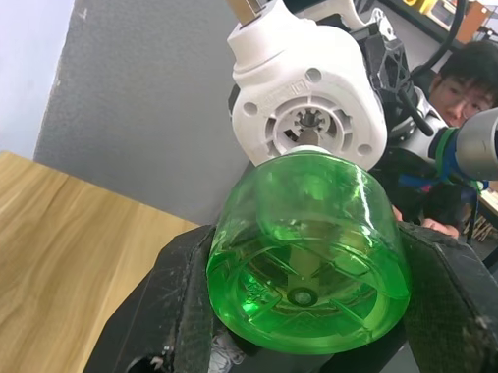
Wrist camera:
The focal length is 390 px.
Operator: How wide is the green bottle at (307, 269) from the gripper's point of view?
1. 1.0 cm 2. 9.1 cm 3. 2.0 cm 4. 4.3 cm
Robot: 4.
